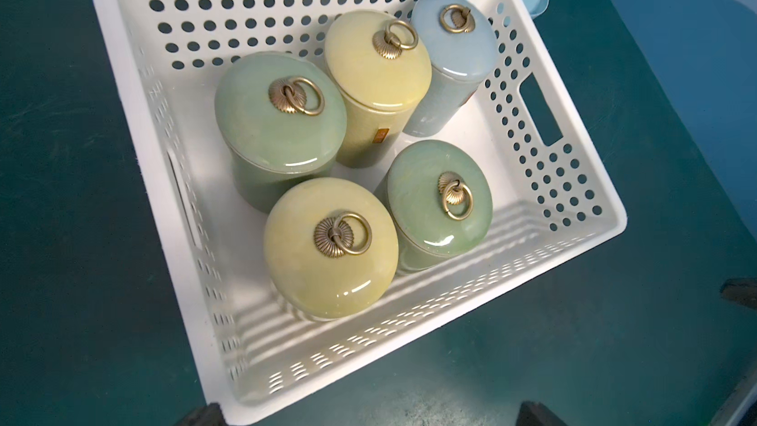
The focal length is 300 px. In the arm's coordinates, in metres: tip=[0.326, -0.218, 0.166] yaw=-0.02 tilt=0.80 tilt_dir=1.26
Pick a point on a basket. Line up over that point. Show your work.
Basket: pixel (367, 346)
Going straight down, the gripper lands at: (331, 377)
Error right in the image ≈ 0.023 m
Error up in the image ≈ 0.014 m
Image right, in the arm's axes = (cos(yaw), sin(yaw)) = (cos(-0.02), sin(-0.02)) = (1.000, -0.020)
Image up, in the arm's axes = (-sin(yaw), cos(yaw)) = (0.020, 1.000)
Move = error right · image right + error up · image up = 0.023 · (1.000, -0.020) + 0.014 · (0.020, 1.000) = (0.023, 0.014) m
Target = tip + move = (0.326, -0.218) + (0.023, 0.014) = (0.349, -0.204) m
Length of the move = √(0.023² + 0.014²) = 0.027 m
Lined up before the move (within 0.02 m)? 0.027 ≥ 0.02, so no
